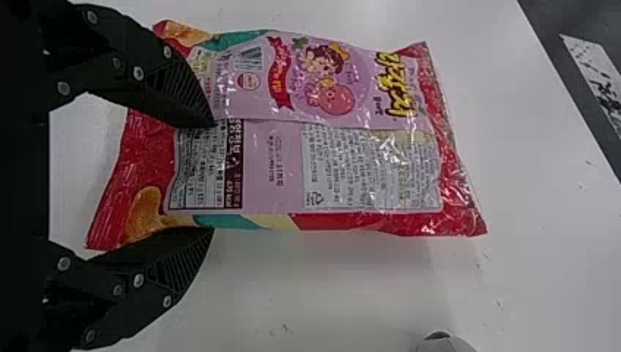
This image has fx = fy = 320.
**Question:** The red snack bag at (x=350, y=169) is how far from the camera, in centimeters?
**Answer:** 20.0

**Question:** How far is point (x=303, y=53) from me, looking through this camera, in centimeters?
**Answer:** 22.4

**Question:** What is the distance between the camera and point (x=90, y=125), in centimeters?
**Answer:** 21.5

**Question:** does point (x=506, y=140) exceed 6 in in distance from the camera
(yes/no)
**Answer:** yes

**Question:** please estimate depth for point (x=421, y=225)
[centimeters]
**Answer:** 20.5

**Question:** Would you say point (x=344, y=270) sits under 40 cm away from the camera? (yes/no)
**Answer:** yes

